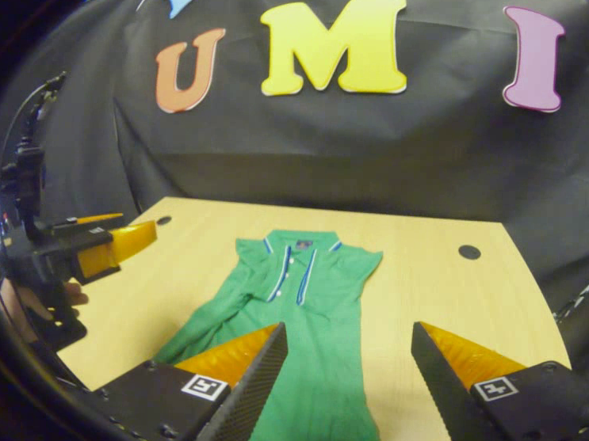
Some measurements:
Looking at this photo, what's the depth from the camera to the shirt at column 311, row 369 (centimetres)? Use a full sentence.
In this image, the depth of the shirt at column 311, row 369 is roughly 30.1 cm.
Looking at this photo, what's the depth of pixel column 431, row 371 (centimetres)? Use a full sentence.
In this image, the depth of pixel column 431, row 371 is roughly 9.2 cm.
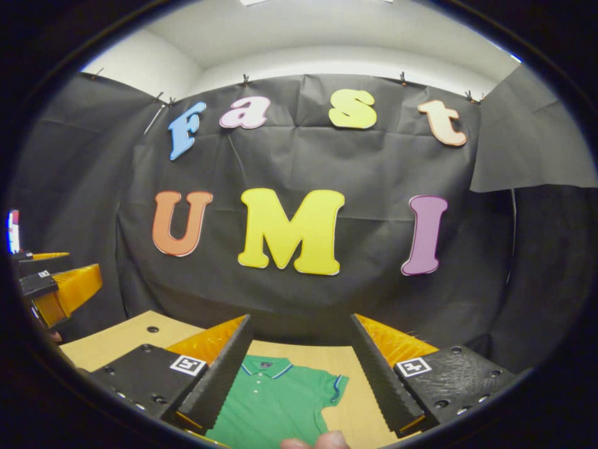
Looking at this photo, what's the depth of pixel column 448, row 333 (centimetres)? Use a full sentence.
In this image, the depth of pixel column 448, row 333 is roughly 53.0 cm.
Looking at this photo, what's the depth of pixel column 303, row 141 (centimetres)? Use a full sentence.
In this image, the depth of pixel column 303, row 141 is roughly 71.2 cm.
